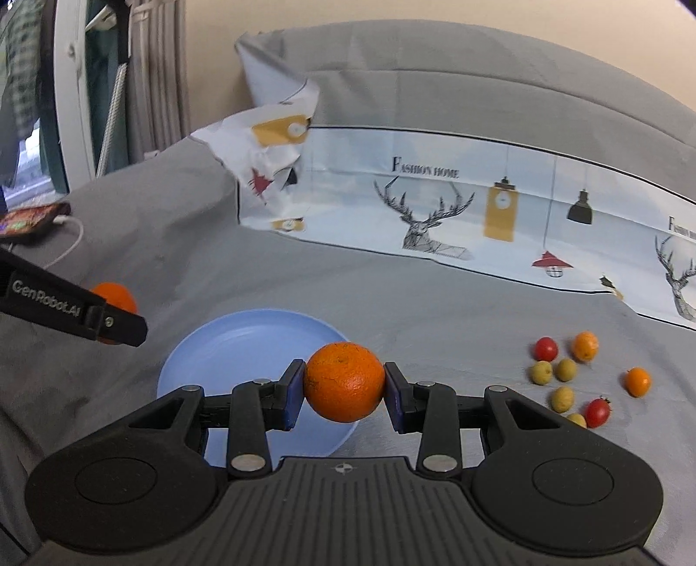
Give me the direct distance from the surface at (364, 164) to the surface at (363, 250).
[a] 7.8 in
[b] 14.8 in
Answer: a
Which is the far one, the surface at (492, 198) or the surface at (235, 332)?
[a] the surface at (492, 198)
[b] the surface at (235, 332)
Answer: a
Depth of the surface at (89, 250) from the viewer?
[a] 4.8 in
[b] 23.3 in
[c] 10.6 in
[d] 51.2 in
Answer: c
